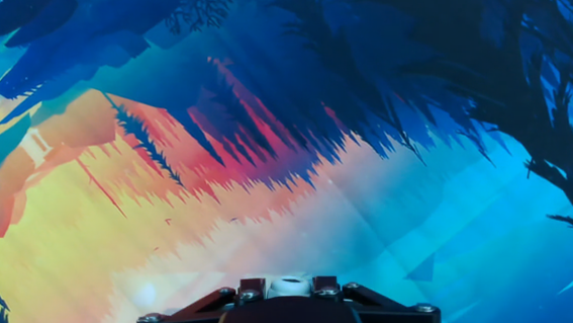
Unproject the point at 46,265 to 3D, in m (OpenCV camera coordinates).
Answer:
(-0.223, 0.097, 0.429)

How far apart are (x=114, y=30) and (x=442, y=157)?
332 millimetres

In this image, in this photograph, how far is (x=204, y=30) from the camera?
0.43m

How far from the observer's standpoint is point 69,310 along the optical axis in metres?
0.43

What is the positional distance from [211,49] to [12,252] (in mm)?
265

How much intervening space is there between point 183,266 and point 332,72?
0.762 feet

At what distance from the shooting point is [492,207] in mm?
435

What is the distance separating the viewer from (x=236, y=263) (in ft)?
1.42

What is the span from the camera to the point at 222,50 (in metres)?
0.43

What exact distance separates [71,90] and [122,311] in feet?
0.69

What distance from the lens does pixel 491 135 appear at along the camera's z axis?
1.430 ft

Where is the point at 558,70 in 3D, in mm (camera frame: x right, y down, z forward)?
(261, -87, 437)

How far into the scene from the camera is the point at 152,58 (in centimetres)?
43.4

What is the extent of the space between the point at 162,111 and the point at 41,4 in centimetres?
15.0

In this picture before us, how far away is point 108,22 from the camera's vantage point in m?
0.43

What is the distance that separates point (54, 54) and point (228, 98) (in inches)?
6.61

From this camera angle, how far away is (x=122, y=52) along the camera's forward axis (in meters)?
0.43

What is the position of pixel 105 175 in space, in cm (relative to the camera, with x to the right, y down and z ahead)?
(-17.0, 1.3, 43.2)
